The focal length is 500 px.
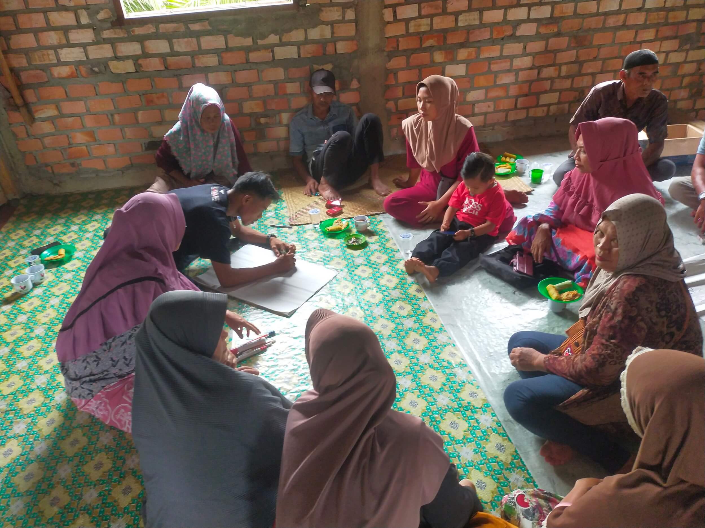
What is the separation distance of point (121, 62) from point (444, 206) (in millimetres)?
2616

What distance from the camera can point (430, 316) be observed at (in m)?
2.59

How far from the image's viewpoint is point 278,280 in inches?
114

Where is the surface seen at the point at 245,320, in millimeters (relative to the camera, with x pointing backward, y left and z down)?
(-2357, 499, 265)

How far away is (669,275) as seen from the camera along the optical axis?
161 centimetres

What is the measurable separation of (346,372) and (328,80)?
315 cm

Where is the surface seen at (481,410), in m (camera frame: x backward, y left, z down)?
(-2.07, -0.53, 0.60)

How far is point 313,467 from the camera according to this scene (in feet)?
3.86

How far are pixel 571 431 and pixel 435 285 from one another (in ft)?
3.88

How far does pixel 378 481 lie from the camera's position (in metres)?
1.18

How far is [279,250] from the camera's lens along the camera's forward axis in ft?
9.84

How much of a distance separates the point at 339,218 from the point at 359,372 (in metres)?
2.40

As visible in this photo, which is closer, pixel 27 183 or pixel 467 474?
pixel 467 474

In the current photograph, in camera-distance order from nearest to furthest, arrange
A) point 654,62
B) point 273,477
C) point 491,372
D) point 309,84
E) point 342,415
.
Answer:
point 342,415 → point 273,477 → point 491,372 → point 654,62 → point 309,84

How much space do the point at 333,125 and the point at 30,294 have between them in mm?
2404

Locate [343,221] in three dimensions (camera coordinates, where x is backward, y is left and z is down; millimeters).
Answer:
(-3408, 62, -290)

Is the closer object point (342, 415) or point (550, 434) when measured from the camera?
point (342, 415)

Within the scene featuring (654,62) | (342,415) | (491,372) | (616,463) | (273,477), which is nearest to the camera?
(342,415)

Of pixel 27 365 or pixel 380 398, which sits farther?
pixel 27 365

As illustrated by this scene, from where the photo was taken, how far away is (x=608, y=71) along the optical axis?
447cm

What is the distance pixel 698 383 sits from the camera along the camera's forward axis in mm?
1113

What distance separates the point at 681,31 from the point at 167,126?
175 inches

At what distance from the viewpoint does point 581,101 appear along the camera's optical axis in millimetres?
4574
